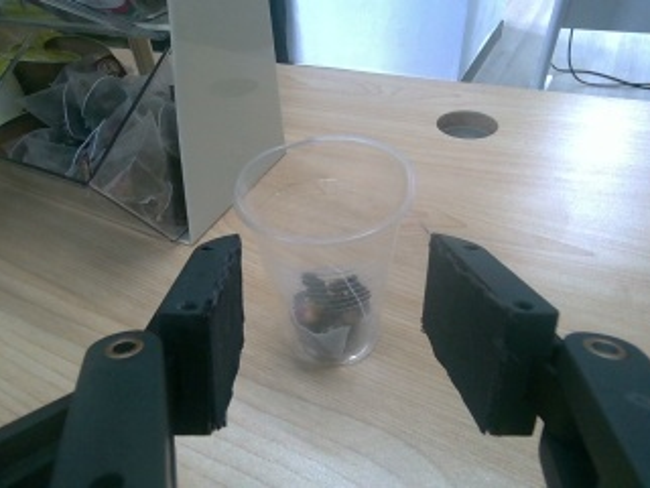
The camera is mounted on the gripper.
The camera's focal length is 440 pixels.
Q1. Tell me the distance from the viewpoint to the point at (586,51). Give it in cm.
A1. about 195.7 cm

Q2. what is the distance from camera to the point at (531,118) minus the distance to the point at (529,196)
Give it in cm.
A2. about 7.6 cm

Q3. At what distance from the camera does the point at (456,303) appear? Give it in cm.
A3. about 9.3 cm

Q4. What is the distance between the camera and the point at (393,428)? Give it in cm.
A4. about 19.2 cm

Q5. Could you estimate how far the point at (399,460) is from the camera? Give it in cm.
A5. about 18.2 cm

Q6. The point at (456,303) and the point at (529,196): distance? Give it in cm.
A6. about 24.2 cm

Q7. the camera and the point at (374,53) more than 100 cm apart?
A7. yep

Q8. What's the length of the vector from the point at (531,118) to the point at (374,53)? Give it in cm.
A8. about 153.2 cm

